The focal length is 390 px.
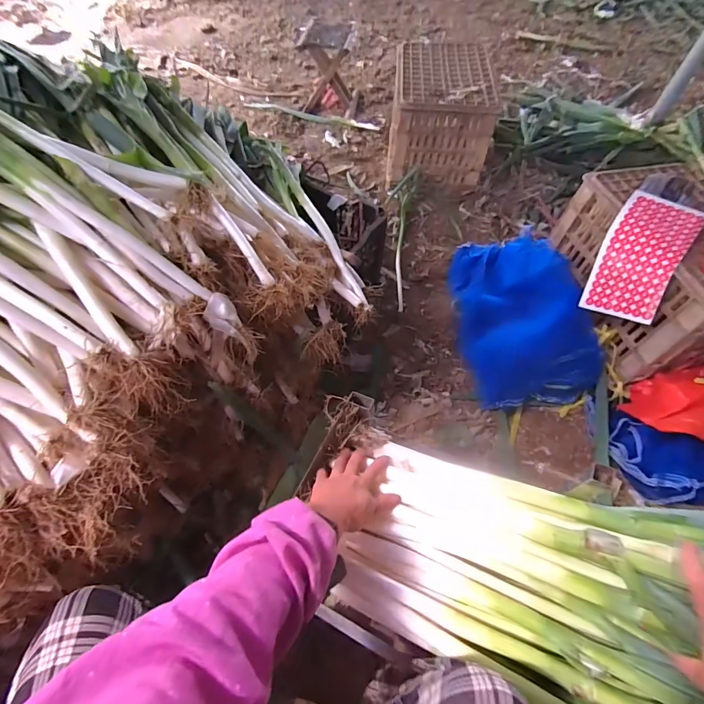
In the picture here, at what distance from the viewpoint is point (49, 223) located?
0.59 m

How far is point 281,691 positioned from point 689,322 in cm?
110.0

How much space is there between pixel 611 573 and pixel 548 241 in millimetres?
1012

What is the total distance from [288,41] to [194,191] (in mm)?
2014

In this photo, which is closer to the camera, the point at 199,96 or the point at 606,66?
the point at 199,96

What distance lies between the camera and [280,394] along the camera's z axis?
845mm

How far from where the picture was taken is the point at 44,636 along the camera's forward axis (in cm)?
34.7

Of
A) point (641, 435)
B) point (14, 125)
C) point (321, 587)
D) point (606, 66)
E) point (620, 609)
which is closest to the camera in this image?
point (321, 587)

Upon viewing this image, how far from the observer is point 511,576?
522mm

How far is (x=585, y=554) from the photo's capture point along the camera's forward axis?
1.509ft

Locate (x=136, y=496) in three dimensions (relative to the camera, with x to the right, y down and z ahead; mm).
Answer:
(-337, 228, 596)

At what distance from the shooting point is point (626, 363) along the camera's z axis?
3.338 ft

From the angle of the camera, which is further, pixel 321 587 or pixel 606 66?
pixel 606 66

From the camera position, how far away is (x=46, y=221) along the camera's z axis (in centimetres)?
58.6

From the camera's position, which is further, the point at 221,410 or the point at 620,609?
the point at 221,410

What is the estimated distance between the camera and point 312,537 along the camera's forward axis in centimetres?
40.3

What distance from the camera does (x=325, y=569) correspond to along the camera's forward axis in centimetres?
40.0

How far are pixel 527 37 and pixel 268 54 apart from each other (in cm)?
141.9

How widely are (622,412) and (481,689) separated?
818 millimetres

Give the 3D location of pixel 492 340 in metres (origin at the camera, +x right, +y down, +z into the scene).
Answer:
(0.374, -0.026, 1.053)

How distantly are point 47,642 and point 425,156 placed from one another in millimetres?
1500

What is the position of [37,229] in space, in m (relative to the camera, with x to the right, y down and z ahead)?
(-0.478, -0.184, 0.593)

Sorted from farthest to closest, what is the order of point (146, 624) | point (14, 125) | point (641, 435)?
point (641, 435)
point (14, 125)
point (146, 624)
